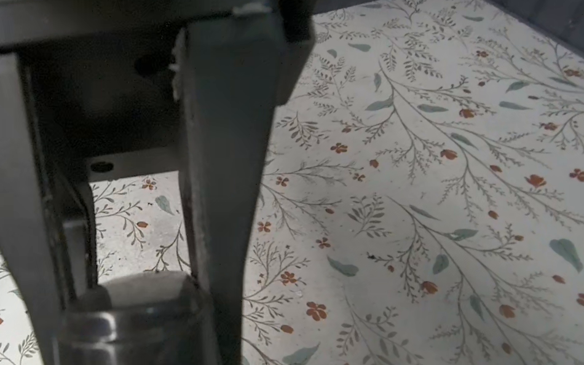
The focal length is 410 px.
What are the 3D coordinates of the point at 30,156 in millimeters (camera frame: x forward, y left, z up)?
(70, 49, 5)

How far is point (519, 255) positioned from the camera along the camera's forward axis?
41.1 cm

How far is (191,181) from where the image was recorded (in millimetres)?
82

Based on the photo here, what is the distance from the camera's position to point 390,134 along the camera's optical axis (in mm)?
515

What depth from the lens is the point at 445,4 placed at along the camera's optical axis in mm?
744

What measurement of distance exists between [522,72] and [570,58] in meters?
0.065

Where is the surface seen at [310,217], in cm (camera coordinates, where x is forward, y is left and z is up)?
(41.8, -1.4, -3.3)

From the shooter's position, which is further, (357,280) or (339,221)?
(339,221)

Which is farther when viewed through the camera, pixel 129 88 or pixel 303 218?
pixel 303 218

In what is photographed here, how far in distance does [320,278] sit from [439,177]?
0.171 metres

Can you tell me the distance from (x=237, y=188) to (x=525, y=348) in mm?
336

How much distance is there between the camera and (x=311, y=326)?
13.21 inches

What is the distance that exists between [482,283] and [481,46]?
36.8cm

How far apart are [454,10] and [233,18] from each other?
713mm

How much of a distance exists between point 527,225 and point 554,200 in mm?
45

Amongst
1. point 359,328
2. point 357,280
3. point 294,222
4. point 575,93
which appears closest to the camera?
point 359,328

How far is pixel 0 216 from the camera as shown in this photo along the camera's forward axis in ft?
0.222

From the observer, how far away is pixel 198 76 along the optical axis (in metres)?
0.081

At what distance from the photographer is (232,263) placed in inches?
3.25

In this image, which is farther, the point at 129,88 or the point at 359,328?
the point at 359,328

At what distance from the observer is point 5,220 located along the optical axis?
2.67 inches

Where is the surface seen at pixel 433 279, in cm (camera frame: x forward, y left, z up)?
(38.2, -10.9, -7.8)

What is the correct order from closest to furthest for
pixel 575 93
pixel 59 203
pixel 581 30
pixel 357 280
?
pixel 59 203
pixel 357 280
pixel 575 93
pixel 581 30
